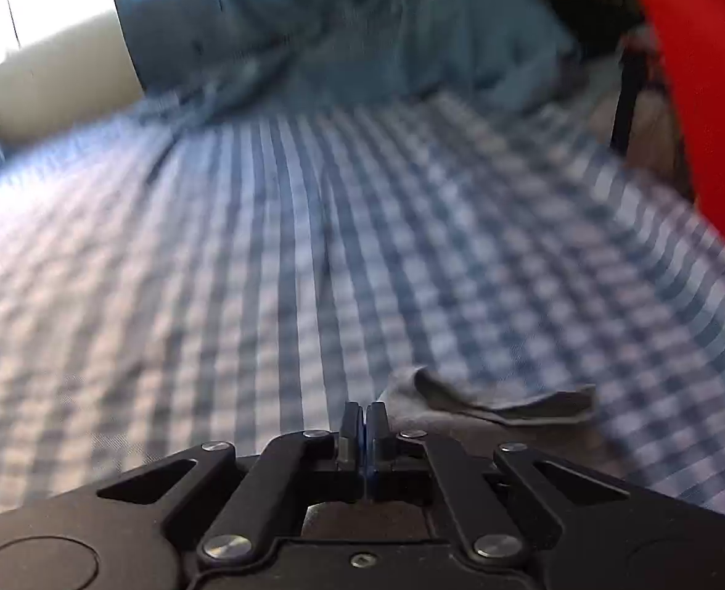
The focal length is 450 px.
How much is the distance from the spot at pixel (553, 474) to the spot at pixel (447, 458)? Give it in centimeters. Approximately 2.1 cm
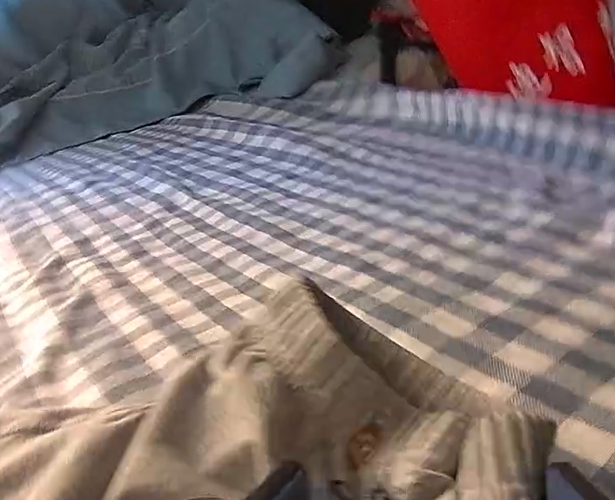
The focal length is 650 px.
How much is the distance from the spot at pixel (339, 66) to the spot at pixel (406, 229)? Give it in centimeters. Approximately 66.7 cm
